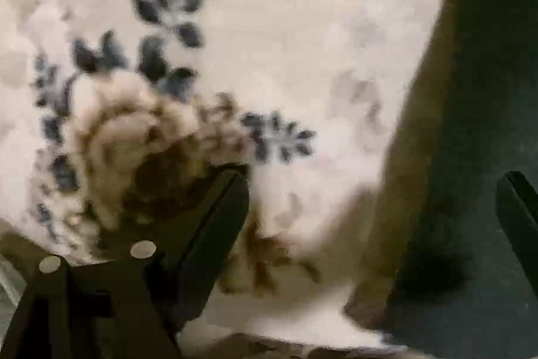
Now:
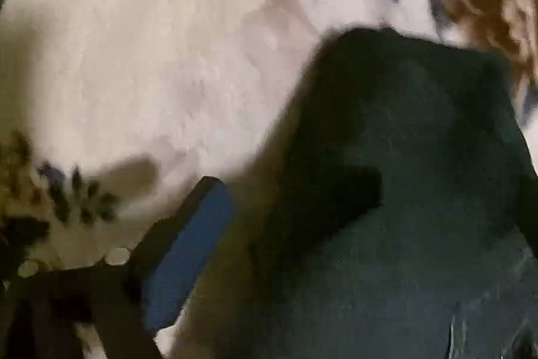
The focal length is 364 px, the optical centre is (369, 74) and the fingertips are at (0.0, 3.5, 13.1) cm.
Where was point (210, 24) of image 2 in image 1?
out of view
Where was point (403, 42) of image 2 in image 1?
out of view
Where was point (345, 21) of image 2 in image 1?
out of view
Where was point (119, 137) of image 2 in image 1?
[310, 79]
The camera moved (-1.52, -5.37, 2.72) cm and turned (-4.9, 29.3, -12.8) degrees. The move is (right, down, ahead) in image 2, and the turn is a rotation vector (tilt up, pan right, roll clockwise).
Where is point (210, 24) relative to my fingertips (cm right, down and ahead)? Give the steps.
Same point in image 1: out of view, so can't triangulate
Depth by eye ≈ 12.7 cm
Right of the camera ≈ -6.0 cm
Down from the camera ≈ -1.9 cm
From the fingertips = (right, down, depth) - fingertips = (-6.0, -1.9, 12.7) - (0.0, 3.5, 13.1) = (-6.0, -5.4, -0.4) cm
Between the fingers? no
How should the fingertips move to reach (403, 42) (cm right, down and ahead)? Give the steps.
Same point in image 1: out of view, so can't triangulate
Depth by eye ≈ 16.7 cm
Right of the camera = (x - centre x) * depth / focal length = (403 - 369) * 16.7 / 364 = 1.6 cm
Down from the camera = (y - centre y) * depth / focal length = (42 - 74) * 16.7 / 364 = -1.5 cm
From the fingertips = (right, down, depth) - fingertips = (1.6, -1.5, 16.7) - (0.0, 3.5, 13.1) = (1.6, -5.0, 3.6) cm
Between the fingers? no
